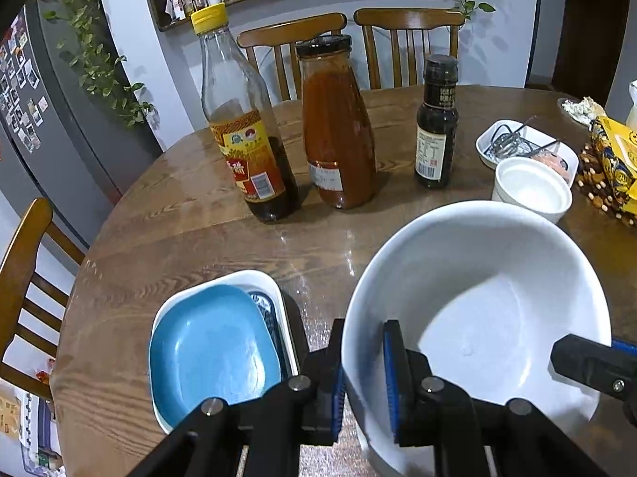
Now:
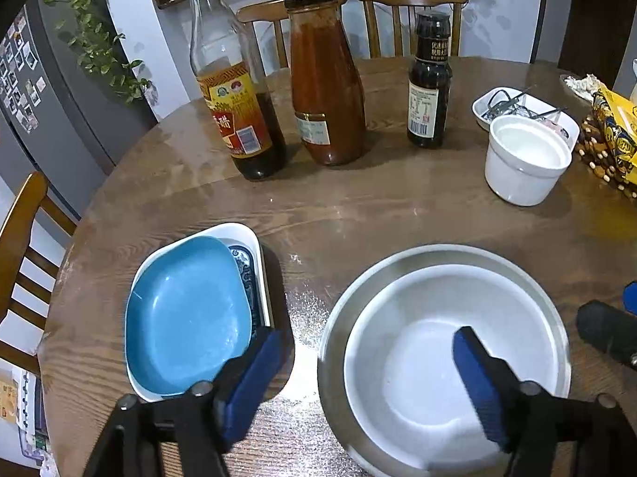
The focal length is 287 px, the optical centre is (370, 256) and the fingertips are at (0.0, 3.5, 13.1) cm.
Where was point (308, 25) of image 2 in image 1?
[321, 74]
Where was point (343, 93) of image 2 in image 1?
[355, 140]
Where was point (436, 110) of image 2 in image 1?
[443, 154]
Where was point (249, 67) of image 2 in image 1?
[261, 112]
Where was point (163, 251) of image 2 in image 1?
[182, 295]
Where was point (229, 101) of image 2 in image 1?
[243, 149]
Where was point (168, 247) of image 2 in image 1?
[188, 291]
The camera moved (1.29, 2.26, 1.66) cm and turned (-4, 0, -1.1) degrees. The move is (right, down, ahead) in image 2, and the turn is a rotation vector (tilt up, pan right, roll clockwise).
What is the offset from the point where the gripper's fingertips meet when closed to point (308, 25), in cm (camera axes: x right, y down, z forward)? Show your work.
Match in image 1: (321, 74)
Lens distortion: too large to triangulate
Depth: about 17.4 cm
Right of the camera: about -5.0 cm
Down from the camera: about -18.9 cm
Offset = (right, down, depth) - fingertips = (-5.0, -18.9, 17.4) - (0.0, 3.5, 13.1) = (-5.0, -22.4, 4.3) cm
Between the fingers? no
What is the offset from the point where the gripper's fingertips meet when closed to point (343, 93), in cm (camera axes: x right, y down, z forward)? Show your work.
Match in image 1: (355, 140)
Lens distortion: too large to triangulate
Depth: about 23.1 cm
Right of the camera: about -2.5 cm
Down from the camera: about -14.9 cm
Offset = (right, down, depth) - fingertips = (-2.5, -14.9, 23.1) - (0.0, 3.5, 13.1) = (-2.5, -18.4, 10.0) cm
Between the fingers? no
